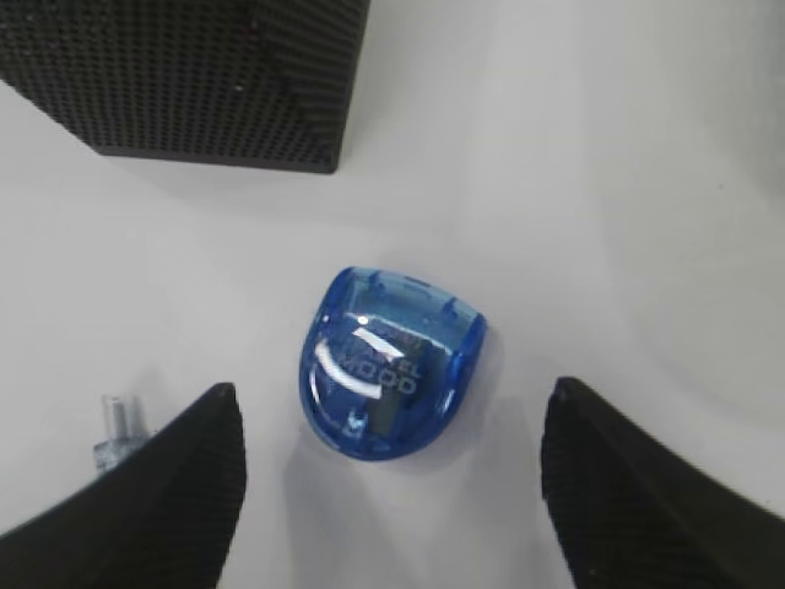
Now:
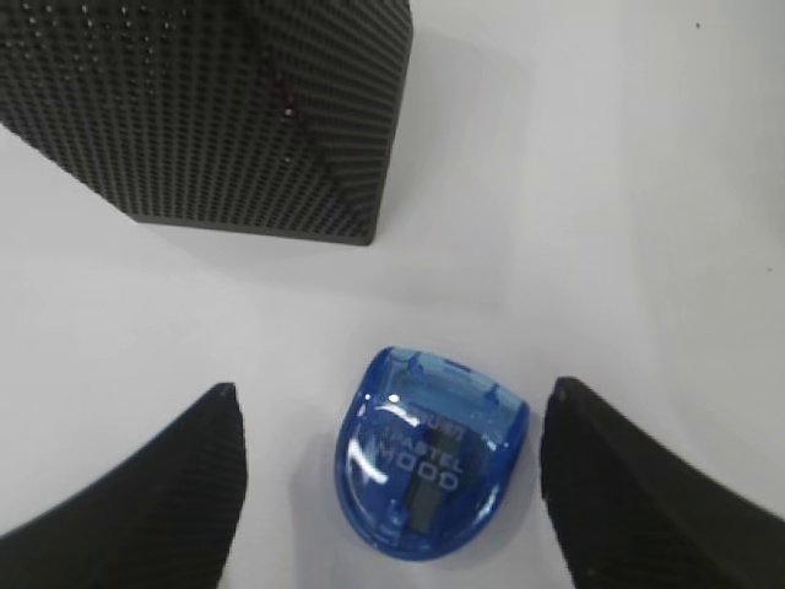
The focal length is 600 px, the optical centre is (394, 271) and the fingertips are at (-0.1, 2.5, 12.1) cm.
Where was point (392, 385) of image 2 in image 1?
[355, 303]
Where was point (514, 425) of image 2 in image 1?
[470, 334]
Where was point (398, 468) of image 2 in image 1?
[359, 376]
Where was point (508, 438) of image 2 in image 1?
[464, 346]
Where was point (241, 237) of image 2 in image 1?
[205, 167]
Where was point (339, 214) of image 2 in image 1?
[301, 140]
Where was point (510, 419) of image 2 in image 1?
[466, 329]
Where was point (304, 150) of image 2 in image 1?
[269, 78]
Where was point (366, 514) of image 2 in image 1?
[329, 421]
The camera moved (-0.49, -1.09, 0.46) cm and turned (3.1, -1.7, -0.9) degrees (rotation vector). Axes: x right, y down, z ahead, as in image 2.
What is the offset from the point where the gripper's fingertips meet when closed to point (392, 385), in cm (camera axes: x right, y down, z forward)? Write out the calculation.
Same point in image 1: (355, 303)
Lens distortion: small
Without the rotation = (355, 303) rotated by (-3.1, 1.7, 0.9) degrees = (372, 335)
Disparity in y = 335 - 385 = -50 px
Pixels from centre = 335 - 271 = 64 px
Depth = (focal length × move down - pixels from centre × move ahead) / disparity = (600 × (-1.09) - 64 × 0.46) / (-50) = (-654 - 29.44) / (-50) = -683.44 / (-50) = 13.7 cm
Right of the camera = (x - centre x) × depth / focal length = (392 - 394) × 13.7 / 600 = 0.0 cm
Down from the camera = (y - centre y) × depth / focal length = (385 - 271) × 13.7 / 600 = 2.6 cm
Offset = (right, down, depth) - fingertips = (0.0, 2.6, 13.7) - (-0.1, 2.5, 12.1) = (0.1, 0.1, 1.6) cm
Between the fingers? maybe
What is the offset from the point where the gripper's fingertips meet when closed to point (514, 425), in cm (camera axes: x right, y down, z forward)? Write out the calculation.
Same point in image 1: (470, 334)
Lens distortion: small
Without the rotation = (470, 334) rotated by (-3.1, 1.7, 0.9) degrees = (488, 369)
Disparity in y = 369 - 425 = -56 px
Pixels from centre = 369 - 271 = 98 px
Depth = (focal length × move down - pixels from centre × move ahead) / disparity = (600 × (-1.09) - 98 × 0.46) / (-56) = (-654 - 45.08) / (-56) = -699.08 / (-56) = 12.5 cm
Right of the camera = (x - centre x) × depth / focal length = (514 - 394) × 12.5 / 600 = 2.5 cm
Down from the camera = (y - centre y) × depth / focal length = (425 - 271) × 12.5 / 600 = 3.2 cm
Offset = (right, down, depth) - fingertips = (2.5, 3.2, 12.5) - (-0.1, 2.5, 12.1) = (2.6, 0.7, 0.4) cm
Between the fingers? maybe
